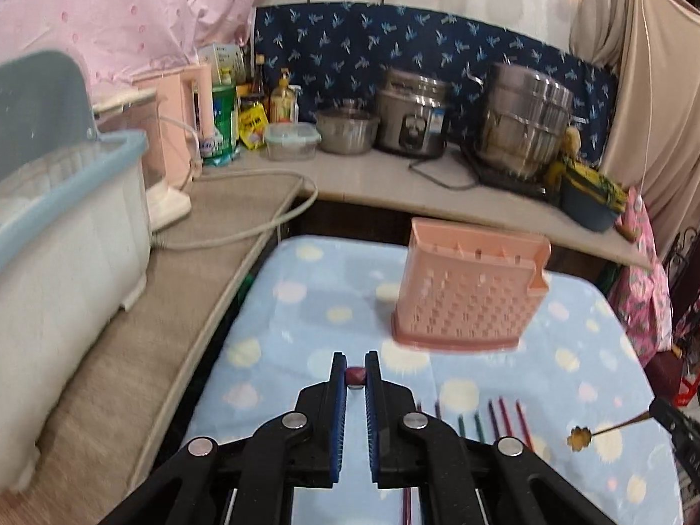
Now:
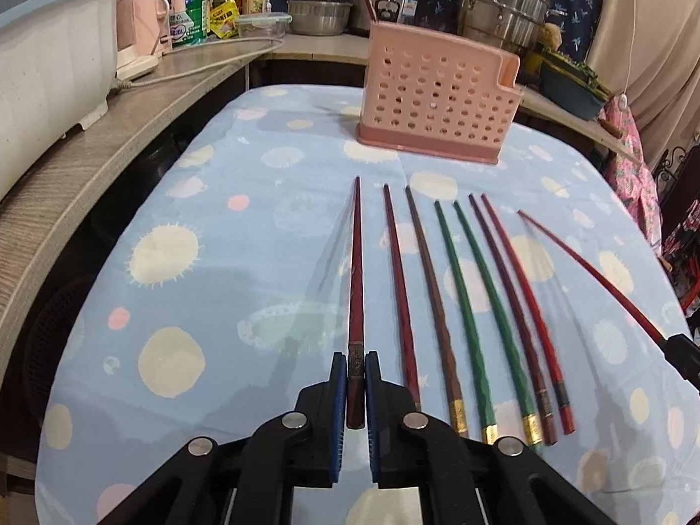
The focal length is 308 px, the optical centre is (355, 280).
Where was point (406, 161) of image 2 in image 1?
[436, 366]
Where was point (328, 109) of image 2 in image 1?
[363, 287]
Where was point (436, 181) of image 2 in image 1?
[461, 391]
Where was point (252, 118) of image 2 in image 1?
[293, 301]
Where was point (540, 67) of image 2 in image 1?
[560, 179]
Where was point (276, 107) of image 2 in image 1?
[314, 282]
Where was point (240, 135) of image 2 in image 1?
[283, 327]
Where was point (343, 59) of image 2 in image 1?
[374, 201]
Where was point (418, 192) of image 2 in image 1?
[445, 406]
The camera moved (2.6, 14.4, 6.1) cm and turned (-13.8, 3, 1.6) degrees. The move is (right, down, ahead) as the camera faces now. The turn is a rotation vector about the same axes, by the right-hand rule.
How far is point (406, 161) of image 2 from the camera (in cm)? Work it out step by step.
In image 1: (436, 366)
Lens distortion: too large to triangulate
Depth by eye ≈ 31.6 cm
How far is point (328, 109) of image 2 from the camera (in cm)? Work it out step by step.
In image 1: (363, 287)
Lens distortion: too large to triangulate
Depth by eye ≈ 38.6 cm
